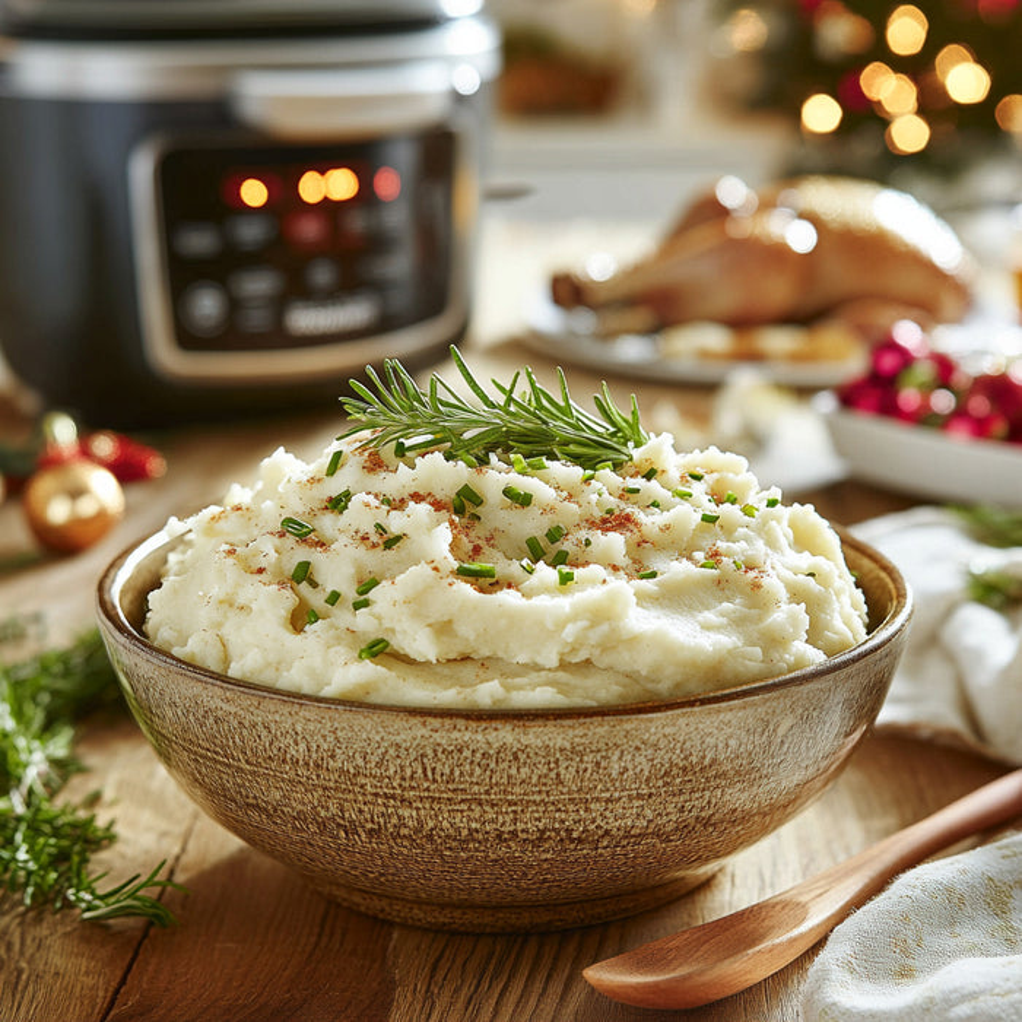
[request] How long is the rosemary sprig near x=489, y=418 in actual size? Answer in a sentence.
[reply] My estimate is 96mm.
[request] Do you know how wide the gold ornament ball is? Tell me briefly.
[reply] 42mm wide.
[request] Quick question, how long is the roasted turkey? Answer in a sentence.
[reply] I'd put the roasted turkey at 229mm.
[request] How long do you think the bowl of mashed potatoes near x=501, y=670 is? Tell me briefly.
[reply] 218mm or so.
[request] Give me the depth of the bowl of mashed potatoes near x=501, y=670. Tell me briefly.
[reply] 607mm from the camera.
